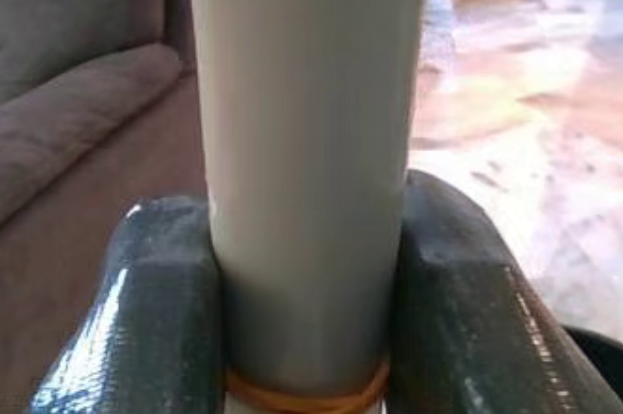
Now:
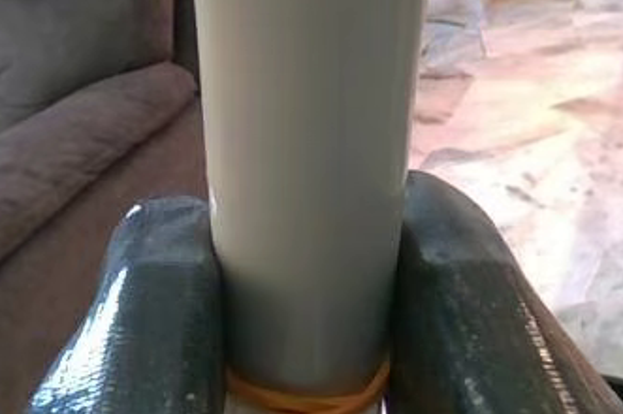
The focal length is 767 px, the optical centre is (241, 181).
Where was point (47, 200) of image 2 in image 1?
[49, 165]
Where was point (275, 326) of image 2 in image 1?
on the gripper
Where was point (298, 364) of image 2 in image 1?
on the gripper
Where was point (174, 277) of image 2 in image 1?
on the gripper
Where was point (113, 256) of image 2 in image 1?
on the gripper
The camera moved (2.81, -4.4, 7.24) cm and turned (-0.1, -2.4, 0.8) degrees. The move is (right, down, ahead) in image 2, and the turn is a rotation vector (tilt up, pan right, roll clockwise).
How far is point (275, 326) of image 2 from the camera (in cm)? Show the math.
In image 1: it moves with the camera, so can't triangulate
Depth ≈ 8.1 cm
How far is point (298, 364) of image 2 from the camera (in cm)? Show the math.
In image 1: it moves with the camera, so can't triangulate
Depth ≈ 8.3 cm
